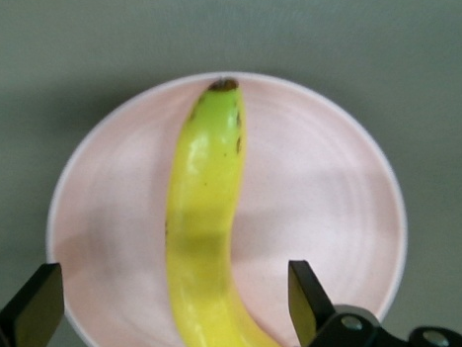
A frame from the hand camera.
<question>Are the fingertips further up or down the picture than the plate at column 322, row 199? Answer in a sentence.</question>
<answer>The fingertips are further down in the picture.</answer>
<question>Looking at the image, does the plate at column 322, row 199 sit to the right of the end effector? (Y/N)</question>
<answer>Y</answer>
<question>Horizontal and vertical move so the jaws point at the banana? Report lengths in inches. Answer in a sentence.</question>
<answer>Correction is 0.8 inches right and 2.2 inches down.</answer>
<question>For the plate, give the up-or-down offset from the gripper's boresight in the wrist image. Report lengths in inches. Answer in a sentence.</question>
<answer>You need 0.4 inches up.</answer>
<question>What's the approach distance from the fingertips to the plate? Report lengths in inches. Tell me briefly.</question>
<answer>Something like 2.5 inches.</answer>
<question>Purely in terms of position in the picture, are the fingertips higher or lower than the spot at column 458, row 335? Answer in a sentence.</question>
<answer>In the picture, the fingertips appear higher than the spot at column 458, row 335.</answer>
